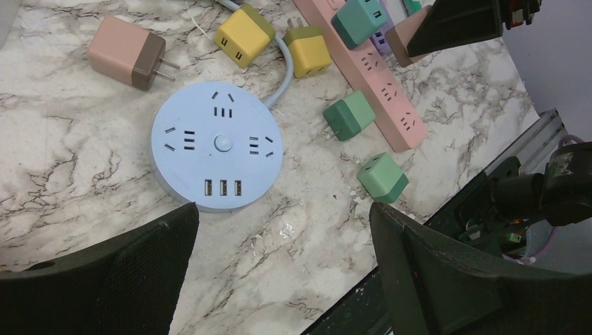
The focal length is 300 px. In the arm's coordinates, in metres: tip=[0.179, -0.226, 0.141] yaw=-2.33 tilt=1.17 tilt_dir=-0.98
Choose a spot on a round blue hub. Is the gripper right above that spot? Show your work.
Round blue hub: at (217, 145)
Spot straight below the gripper: (217, 224)
Gap right in the picture ≈ -0.012 m
Gap up in the picture ≈ 0.060 m
Picture right, in the arm's axes = (cos(yaw), sin(yaw)) = (cos(-2.33), sin(-2.33)) = (-0.688, -0.725)
Picture up, in the arm's axes = (-sin(yaw), cos(yaw)) = (0.725, -0.688)
Move = gap right × picture right + gap up × picture up = -0.012 × (-0.688, -0.725) + 0.060 × (0.725, -0.688) = (0.052, -0.033) m
New position = tip + move = (0.179, -0.226) + (0.052, -0.033) = (0.231, -0.259) m
Distance to move = √(0.052² + (-0.033)²) = 0.062 m
Lined up (within 0.02 m)? 0.062 ≥ 0.02, so no
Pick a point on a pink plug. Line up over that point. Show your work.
Pink plug: at (126, 60)
Spot straight below the gripper: (217, 224)
Gap right in the picture ≈ -0.084 m
Gap up in the picture ≈ 0.117 m
Picture right, in the arm's axes = (cos(yaw), sin(yaw)) = (cos(-2.33), sin(-2.33)) = (-0.688, -0.725)
Picture up, in the arm's axes = (-sin(yaw), cos(yaw)) = (0.725, -0.688)
Move = gap right × picture right + gap up × picture up = -0.084 × (-0.688, -0.725) + 0.117 × (0.725, -0.688) = (0.143, -0.020) m
New position = tip + move = (0.179, -0.226) + (0.143, -0.020) = (0.322, -0.246) m
Distance to move = √(0.143² + (-0.020)²) = 0.144 m
Lined up to begin with (within 0.02 m)? 0.144 ≥ 0.02, so no
